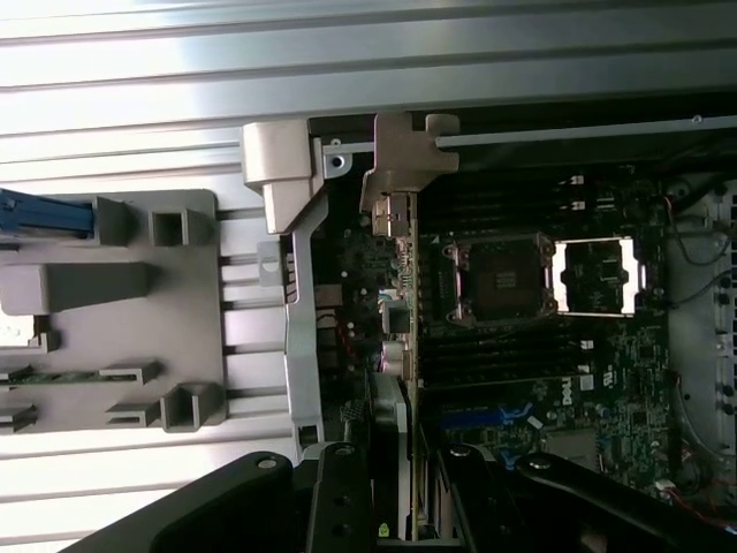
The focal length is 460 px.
A gripper closing on the CPU socket needs an opening of about eight centimetres.
From the viewpoint of this photo, the CPU socket is thirty-eight centimetres away.
